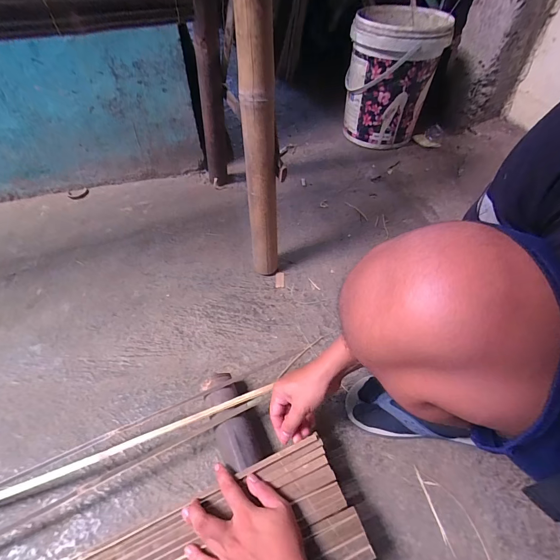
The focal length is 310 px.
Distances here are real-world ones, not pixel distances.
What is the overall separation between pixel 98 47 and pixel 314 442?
0.946 meters

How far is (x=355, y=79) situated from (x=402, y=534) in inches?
50.08

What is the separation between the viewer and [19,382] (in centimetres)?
62.0

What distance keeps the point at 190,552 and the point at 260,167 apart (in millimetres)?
594

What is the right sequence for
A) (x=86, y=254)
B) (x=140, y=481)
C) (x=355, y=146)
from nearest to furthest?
(x=140, y=481) < (x=86, y=254) < (x=355, y=146)

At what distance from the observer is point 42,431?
1.852 feet

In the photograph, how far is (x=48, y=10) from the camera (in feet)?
1.394

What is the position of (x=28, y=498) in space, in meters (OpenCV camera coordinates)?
(-0.402, 0.350, 0.501)

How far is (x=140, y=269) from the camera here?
0.792 meters

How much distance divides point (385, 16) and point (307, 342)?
1.224 m

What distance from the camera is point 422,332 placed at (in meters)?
0.198

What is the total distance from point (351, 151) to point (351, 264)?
1.984ft

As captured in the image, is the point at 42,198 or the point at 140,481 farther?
the point at 42,198

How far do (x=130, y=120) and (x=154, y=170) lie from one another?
0.158 meters

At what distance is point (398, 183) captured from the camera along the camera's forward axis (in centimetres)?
109.6

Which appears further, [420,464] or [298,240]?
[298,240]

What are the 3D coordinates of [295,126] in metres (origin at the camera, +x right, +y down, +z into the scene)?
(0.066, -0.643, 1.307)

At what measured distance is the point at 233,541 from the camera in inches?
15.12

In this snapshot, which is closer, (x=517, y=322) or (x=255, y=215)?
(x=517, y=322)

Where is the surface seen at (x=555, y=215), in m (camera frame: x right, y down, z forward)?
(0.196, -0.046, 0.223)

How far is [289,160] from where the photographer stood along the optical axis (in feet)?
3.793

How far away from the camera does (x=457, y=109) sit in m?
1.271

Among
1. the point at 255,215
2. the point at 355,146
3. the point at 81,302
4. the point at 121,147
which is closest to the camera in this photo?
the point at 255,215
